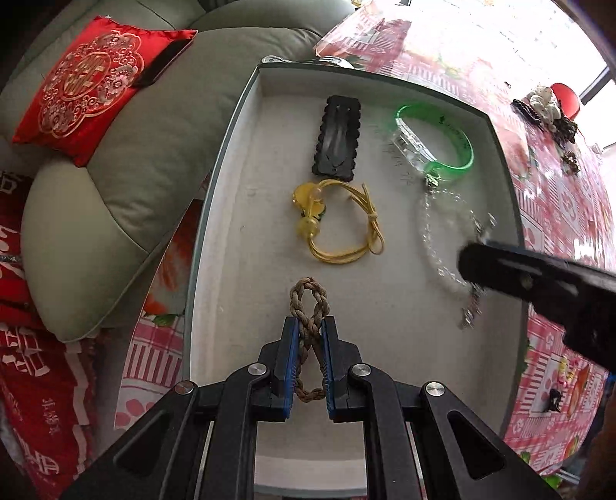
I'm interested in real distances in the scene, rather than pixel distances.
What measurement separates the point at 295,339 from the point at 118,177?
0.380 meters

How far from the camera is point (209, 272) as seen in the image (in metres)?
0.124

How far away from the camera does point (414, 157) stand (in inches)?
5.95

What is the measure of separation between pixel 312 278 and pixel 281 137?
106mm

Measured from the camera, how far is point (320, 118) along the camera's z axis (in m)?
0.161

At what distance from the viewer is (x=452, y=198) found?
15.5 cm

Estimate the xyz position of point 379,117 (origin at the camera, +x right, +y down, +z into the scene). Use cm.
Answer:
(5.6, -11.9, 16.3)

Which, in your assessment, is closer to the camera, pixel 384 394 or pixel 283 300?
pixel 384 394

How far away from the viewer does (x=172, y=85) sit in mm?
288

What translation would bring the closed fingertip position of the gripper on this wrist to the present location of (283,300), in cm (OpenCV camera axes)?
(-1.6, -1.3, 0.7)

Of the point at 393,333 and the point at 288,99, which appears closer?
the point at 393,333

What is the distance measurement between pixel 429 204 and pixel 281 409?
0.512 ft

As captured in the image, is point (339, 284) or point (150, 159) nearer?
point (339, 284)

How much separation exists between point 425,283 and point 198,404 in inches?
5.58

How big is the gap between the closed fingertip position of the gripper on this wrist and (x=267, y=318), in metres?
0.026

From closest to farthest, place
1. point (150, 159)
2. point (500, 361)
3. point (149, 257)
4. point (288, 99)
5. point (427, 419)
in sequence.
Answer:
point (427, 419) < point (500, 361) < point (288, 99) < point (150, 159) < point (149, 257)

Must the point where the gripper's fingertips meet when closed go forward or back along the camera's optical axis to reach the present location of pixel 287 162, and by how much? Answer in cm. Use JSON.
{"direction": "forward", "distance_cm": 2.3}

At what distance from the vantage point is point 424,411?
6.0 centimetres

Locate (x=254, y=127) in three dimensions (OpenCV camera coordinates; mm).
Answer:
(-42, -102, 156)

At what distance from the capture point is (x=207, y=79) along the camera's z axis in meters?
0.287

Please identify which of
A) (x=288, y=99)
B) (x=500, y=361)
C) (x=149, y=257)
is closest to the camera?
(x=500, y=361)

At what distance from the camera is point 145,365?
113mm

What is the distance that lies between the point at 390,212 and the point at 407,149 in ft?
0.177

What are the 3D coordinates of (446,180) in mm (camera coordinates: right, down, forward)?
(106, -65, 156)

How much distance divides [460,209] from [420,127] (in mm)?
80

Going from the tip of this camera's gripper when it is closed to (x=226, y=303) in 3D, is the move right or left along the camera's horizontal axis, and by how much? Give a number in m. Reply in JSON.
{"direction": "left", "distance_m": 0.050}

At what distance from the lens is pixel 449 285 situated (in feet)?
0.468
